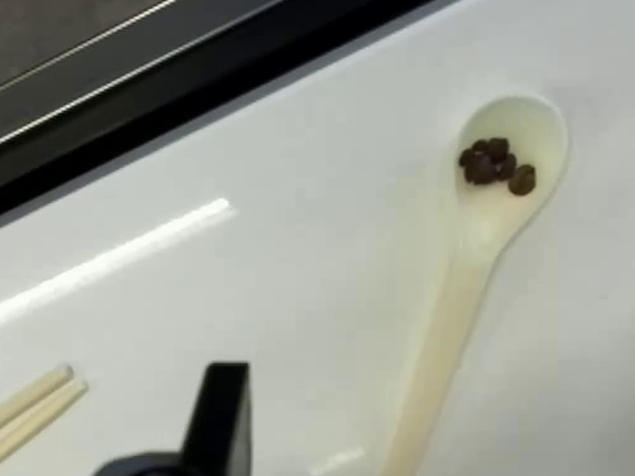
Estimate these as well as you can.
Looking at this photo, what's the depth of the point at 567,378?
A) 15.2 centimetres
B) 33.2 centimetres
B) 33.2 centimetres
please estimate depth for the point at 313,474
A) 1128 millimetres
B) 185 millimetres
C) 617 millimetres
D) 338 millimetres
D) 338 millimetres
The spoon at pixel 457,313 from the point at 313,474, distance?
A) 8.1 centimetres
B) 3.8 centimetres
A) 8.1 centimetres
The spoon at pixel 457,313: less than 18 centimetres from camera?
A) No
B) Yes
A) No
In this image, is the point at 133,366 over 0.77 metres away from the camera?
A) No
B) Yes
A) No
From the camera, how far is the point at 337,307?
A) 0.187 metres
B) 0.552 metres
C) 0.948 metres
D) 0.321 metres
D) 0.321 metres
